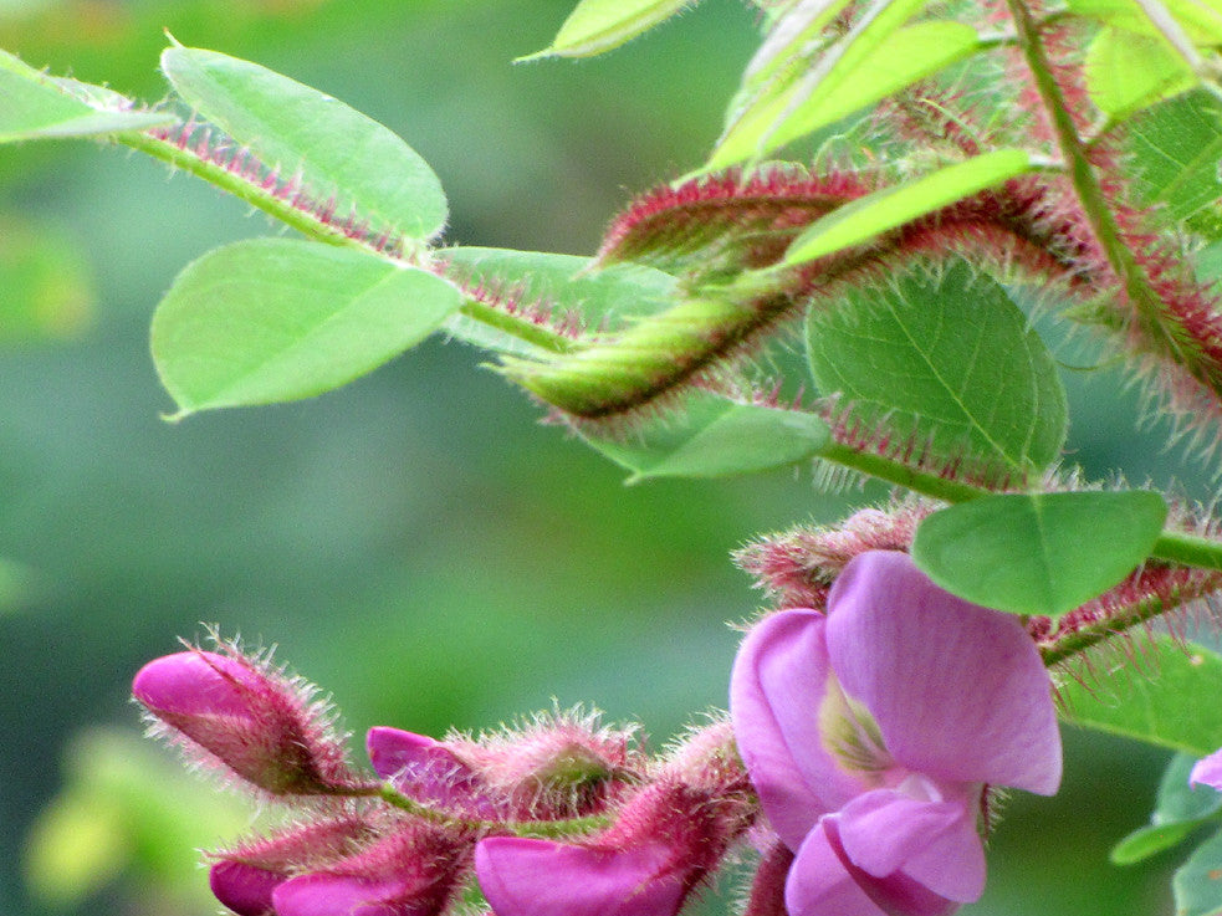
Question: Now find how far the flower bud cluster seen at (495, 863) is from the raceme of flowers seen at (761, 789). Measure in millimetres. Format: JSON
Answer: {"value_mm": 17}

